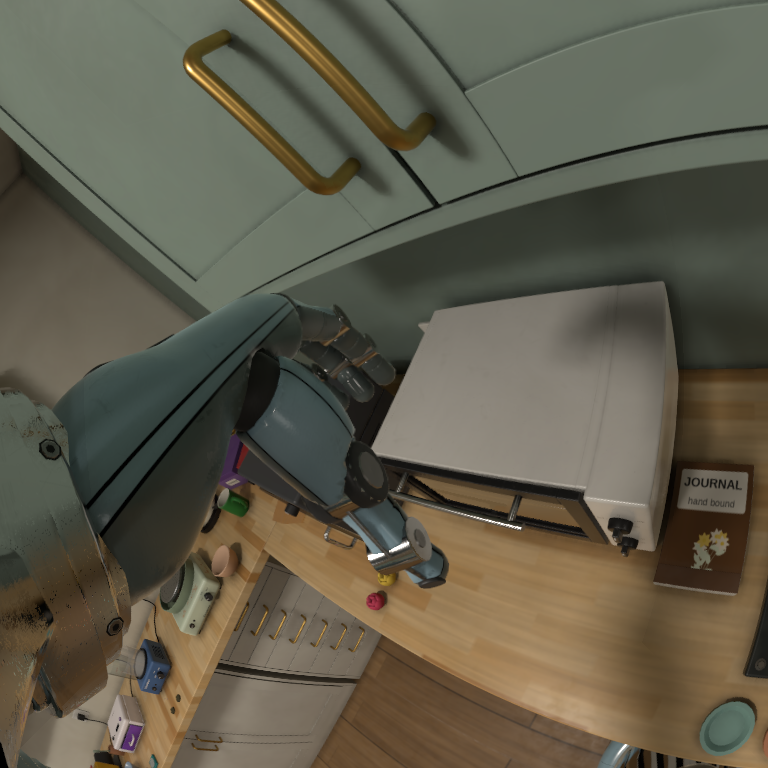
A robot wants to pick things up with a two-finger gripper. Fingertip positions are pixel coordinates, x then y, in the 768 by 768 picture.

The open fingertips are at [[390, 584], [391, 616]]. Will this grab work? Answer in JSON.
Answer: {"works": false, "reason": "misses"}

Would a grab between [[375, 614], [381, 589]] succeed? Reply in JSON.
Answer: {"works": true}

